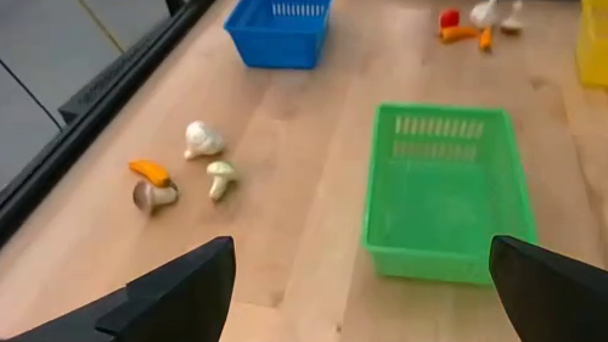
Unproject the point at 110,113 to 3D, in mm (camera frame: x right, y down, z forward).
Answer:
(-218, -64, 459)

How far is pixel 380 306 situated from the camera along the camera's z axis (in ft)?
0.916

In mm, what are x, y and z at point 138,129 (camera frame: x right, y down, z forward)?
(-181, -44, 443)

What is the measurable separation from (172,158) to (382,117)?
213mm

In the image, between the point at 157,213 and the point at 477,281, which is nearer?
the point at 477,281

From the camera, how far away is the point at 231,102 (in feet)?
1.516

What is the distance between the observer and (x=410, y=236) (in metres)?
0.315

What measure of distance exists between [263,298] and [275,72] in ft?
0.973

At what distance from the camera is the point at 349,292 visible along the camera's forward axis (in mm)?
289

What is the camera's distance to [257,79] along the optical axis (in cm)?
48.8

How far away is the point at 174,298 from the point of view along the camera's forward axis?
0.075m

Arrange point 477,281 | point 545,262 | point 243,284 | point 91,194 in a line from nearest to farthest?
point 545,262, point 477,281, point 243,284, point 91,194

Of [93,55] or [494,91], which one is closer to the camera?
[494,91]

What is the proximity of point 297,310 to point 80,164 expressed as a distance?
0.911ft

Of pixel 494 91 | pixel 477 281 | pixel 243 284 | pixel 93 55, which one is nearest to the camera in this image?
pixel 477 281

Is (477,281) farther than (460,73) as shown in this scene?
No

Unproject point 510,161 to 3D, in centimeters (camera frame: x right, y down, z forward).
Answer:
(15.9, -0.7, 29.5)

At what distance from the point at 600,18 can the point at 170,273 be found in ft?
1.880

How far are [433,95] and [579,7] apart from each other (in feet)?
0.982

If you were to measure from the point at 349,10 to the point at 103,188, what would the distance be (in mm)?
415

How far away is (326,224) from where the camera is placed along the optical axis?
0.334 meters

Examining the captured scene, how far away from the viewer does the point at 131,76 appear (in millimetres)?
490

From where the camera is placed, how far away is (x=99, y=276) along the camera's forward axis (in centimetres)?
32.0
